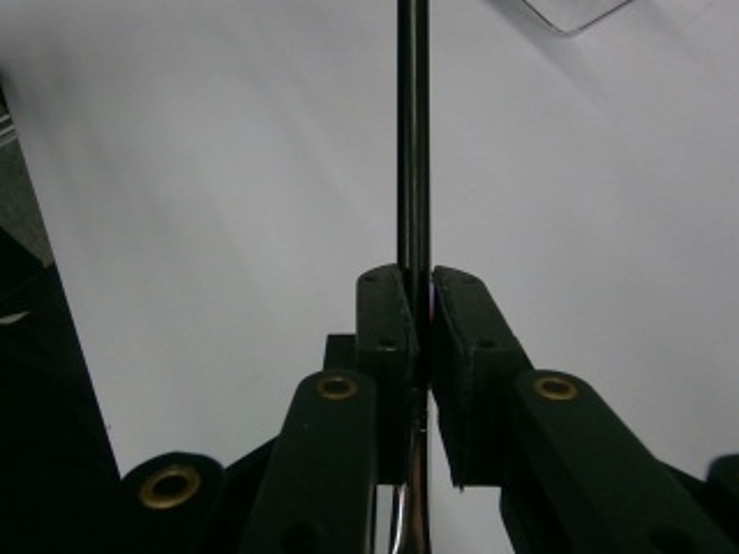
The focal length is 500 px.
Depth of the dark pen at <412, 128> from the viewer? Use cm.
Estimated at 9.1 centimeters.
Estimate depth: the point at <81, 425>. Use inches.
It's roughly 12.0 inches from the lens.
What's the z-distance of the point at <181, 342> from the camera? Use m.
I'd estimate 0.243 meters.
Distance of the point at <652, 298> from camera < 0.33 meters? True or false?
True.
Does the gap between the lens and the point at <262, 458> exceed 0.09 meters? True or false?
False.
